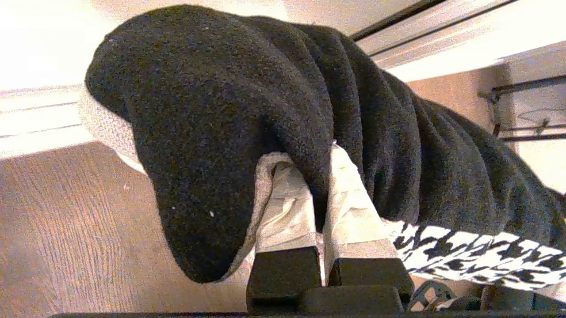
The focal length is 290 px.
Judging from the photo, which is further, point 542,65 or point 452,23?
point 542,65

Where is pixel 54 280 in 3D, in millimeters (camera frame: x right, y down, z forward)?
(-461, 237, 570)

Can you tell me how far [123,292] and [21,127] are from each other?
0.391 meters

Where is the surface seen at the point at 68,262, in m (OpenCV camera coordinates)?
(-0.443, 0.206, 0.585)

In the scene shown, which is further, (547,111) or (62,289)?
(547,111)

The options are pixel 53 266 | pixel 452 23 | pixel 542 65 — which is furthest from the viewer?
pixel 542 65

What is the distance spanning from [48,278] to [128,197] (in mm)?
208

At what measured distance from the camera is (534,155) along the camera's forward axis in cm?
152.9

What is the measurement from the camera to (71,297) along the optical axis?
58.2cm

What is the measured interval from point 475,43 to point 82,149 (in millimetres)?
752

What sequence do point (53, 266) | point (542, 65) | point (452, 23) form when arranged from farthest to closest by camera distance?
point (542, 65), point (53, 266), point (452, 23)

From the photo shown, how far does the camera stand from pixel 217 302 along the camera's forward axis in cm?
75.4

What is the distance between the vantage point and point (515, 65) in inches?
59.05

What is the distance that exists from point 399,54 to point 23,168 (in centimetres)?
74.4

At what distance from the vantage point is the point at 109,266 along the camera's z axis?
2.048ft

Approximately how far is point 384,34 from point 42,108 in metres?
0.639

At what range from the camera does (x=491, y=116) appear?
60.20 inches

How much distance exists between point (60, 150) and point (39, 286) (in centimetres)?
27.0

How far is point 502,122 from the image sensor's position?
5.021 ft

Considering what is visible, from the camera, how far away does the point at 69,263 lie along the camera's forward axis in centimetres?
58.5

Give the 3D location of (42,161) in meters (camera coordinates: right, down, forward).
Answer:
(-0.488, -0.001, 0.574)

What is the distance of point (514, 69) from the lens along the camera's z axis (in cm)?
150.4

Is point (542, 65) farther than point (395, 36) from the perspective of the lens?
Yes
